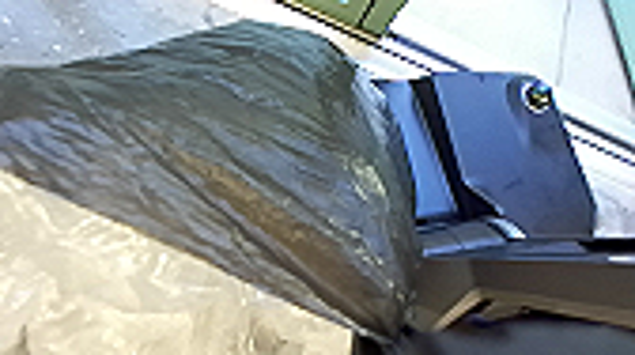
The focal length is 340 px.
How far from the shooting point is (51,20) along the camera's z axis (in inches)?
28.35

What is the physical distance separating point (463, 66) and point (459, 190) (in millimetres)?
558

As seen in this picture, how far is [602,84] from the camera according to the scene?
1.115 m

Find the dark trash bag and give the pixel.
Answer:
(240,164)

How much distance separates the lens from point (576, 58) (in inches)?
45.14

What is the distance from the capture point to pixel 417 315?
33.2 centimetres

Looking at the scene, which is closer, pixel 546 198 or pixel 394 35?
pixel 546 198

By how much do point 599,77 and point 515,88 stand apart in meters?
0.806

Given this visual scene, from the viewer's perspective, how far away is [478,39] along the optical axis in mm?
1056

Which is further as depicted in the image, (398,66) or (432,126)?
(398,66)

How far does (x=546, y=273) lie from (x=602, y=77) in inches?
50.76

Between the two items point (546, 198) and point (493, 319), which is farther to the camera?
point (546, 198)

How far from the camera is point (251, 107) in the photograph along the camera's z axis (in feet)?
0.547

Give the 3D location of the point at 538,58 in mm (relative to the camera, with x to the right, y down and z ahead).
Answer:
(732, -394, 1134)

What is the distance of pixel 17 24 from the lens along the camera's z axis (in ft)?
2.304

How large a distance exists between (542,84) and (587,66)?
779 millimetres

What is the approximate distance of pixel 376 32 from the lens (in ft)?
2.885

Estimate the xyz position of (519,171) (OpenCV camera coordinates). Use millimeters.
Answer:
(324, -9, 549)
